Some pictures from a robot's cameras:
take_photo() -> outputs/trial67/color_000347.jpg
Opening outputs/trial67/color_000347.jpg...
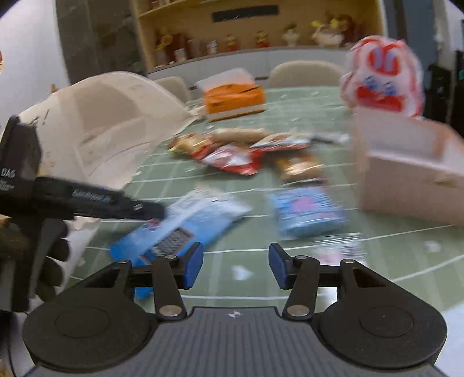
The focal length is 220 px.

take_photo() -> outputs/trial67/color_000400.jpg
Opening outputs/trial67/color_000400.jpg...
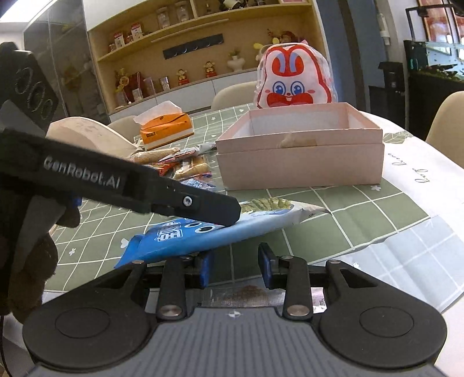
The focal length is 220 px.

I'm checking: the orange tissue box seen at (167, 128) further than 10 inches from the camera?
yes
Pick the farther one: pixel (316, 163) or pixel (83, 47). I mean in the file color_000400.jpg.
pixel (83, 47)
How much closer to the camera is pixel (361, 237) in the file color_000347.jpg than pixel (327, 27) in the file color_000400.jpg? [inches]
75.1 inches
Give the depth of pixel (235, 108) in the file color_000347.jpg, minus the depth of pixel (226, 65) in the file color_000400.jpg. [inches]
-37.2 inches
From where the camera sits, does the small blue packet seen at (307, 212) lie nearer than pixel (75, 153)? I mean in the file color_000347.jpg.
yes
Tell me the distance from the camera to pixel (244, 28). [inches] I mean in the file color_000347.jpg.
48.3 inches
